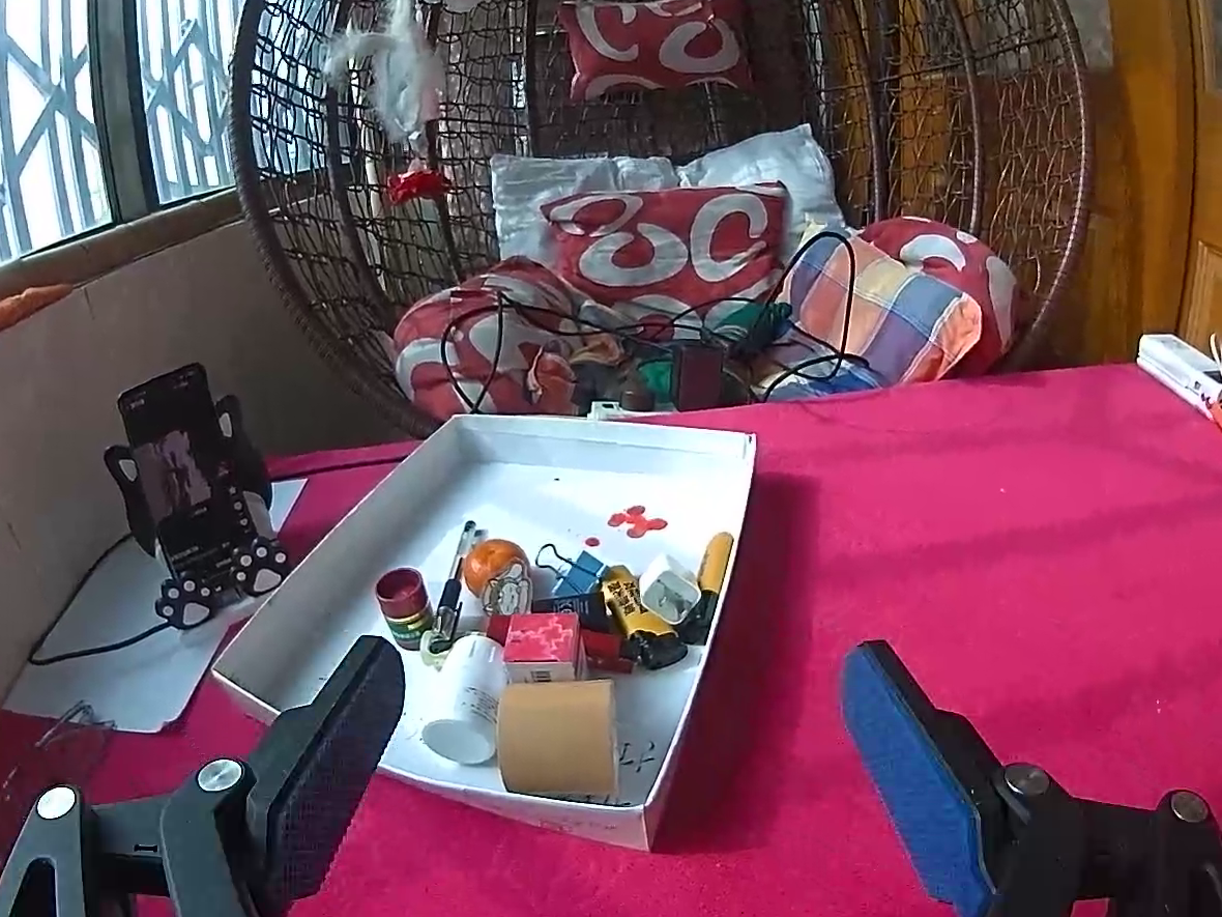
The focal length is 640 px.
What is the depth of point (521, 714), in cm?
25.1
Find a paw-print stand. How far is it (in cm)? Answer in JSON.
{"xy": [186, 601], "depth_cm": 34.5}
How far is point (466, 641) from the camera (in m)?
0.307
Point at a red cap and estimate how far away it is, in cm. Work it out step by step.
Pixel: (403, 604)
Edge pixels: (393, 570), (419, 647)
Size in pixels = sqrt((419 - 393)^2 + (647 - 570)^2) = 81 px
Physical size: about 4.6 cm
Depth = focal length * physical size / size in pixels = 640 * 4.6 / 81 = 36.3 cm
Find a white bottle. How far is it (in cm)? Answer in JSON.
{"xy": [465, 706], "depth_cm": 26.9}
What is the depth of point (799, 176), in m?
0.918
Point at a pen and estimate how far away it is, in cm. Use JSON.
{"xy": [455, 581], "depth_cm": 36.3}
